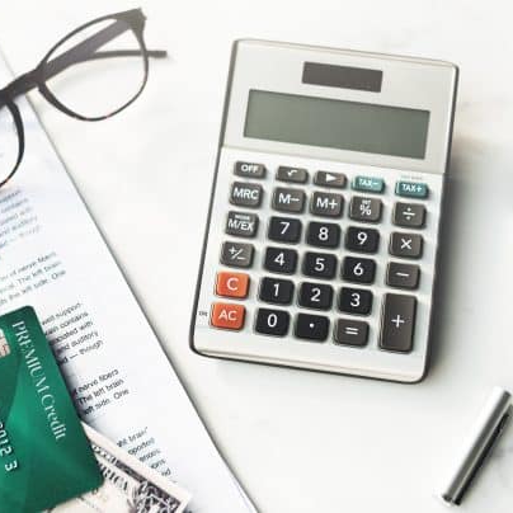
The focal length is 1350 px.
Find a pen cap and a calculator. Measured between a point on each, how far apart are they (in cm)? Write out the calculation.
Pen cap: at (476, 446), depth: about 59.2 cm
Calculator: at (325, 210), depth: about 61.7 cm
Gap in the image plane: about 12.1 cm
Depth gap = 61.7 - 59.2 = 2.5 cm
Total distance = sqrt(gap in the image plane^2 + depth gap^2) = sqrt(12.1^2 + 2.5^2) = 12.4 cm
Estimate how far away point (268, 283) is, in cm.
60.7
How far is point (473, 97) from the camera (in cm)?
65.5
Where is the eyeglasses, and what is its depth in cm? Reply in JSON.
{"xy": [0, 118], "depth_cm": 66.4}
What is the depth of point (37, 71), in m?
0.664
